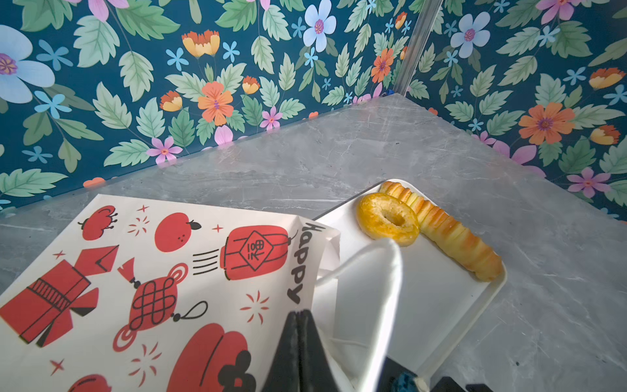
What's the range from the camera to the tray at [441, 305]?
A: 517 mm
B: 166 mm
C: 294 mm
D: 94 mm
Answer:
C
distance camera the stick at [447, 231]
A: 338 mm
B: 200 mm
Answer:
A
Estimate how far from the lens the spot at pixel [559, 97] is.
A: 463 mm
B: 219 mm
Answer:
A
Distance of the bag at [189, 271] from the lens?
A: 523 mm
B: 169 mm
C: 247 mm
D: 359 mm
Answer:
B
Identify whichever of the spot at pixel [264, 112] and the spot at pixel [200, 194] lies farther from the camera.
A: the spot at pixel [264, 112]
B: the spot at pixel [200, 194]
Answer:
A
